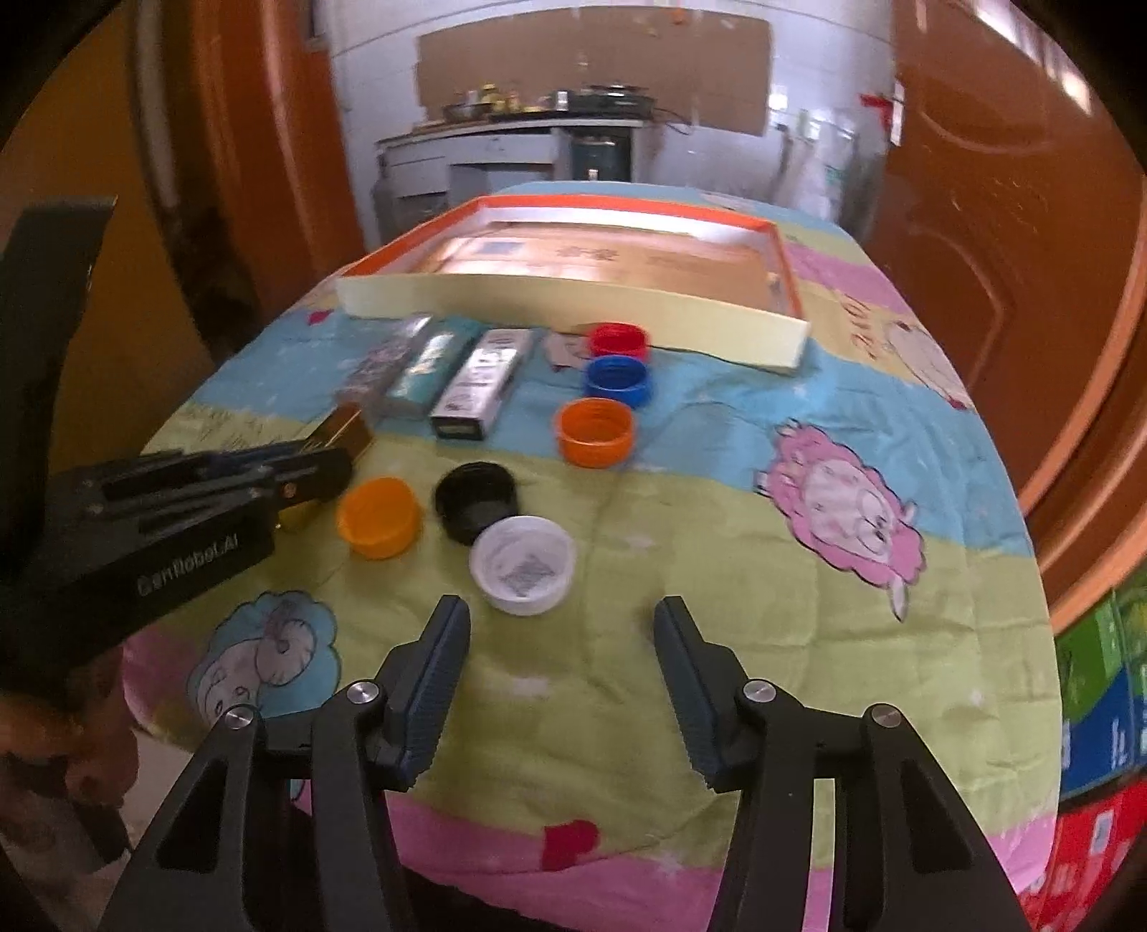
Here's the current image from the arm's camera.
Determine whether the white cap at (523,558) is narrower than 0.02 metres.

no

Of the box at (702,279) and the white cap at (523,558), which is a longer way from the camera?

the box

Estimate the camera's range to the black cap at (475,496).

0.155 metres

